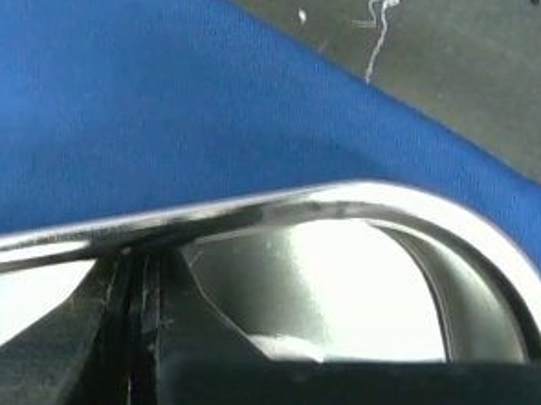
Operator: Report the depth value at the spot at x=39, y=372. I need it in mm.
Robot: 76 mm
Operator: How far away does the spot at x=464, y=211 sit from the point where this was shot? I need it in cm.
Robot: 11.3 cm
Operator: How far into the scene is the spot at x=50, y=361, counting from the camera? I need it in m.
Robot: 0.081 m
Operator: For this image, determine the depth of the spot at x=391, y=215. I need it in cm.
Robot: 11.5 cm
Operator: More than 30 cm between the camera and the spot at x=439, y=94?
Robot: no
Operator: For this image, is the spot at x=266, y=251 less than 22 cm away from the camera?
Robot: yes
